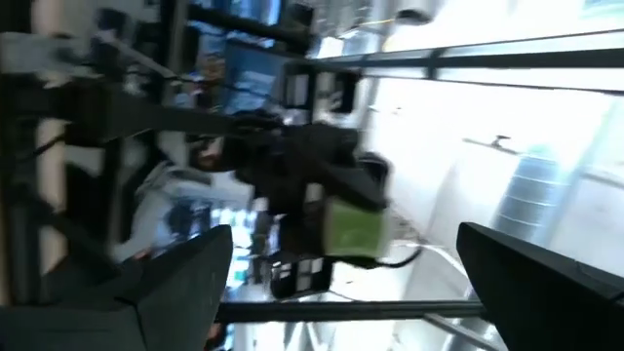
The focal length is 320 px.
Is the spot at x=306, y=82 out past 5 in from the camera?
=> yes
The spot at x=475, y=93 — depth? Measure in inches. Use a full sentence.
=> The z-distance from the camera to the spot at x=475, y=93 is 105.5 in.
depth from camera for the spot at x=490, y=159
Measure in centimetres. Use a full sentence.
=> The camera is separated from the spot at x=490, y=159 by 246.5 cm.
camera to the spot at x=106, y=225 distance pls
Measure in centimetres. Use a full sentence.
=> Along the camera's viewing axis, the spot at x=106, y=225 is 75.1 cm out.
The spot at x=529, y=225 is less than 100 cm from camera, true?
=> no
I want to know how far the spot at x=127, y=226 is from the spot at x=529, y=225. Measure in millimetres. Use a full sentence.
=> The actual distance between the spot at x=127, y=226 and the spot at x=529, y=225 is close to 1863 mm.
